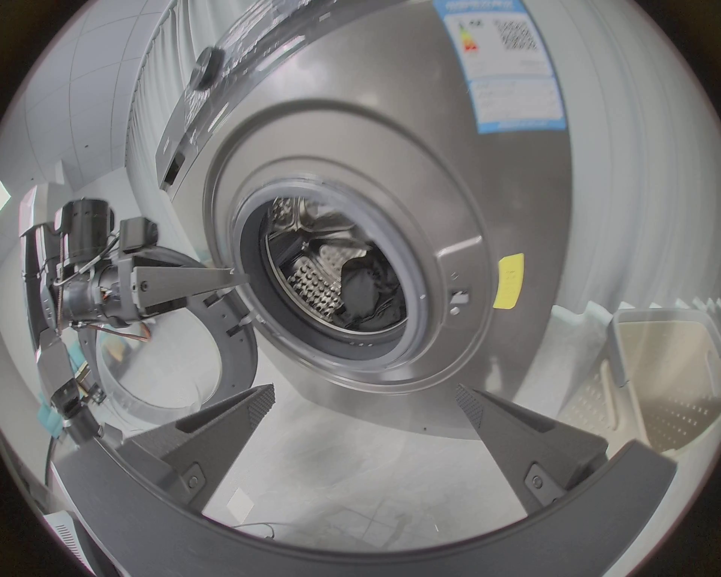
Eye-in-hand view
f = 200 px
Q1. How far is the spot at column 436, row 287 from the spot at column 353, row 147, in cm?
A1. I'd say 15.2 centimeters.

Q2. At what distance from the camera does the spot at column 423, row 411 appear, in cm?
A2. 34.7 centimeters from the camera.

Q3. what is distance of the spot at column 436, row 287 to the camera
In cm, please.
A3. I'd estimate 19.1 centimeters.

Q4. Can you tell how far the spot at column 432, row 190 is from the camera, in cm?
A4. Estimated at 13.9 centimeters.

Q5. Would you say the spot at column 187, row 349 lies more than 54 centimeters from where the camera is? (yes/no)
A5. no

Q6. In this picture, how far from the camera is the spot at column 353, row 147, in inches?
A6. The camera is 5.6 inches from the spot at column 353, row 147.

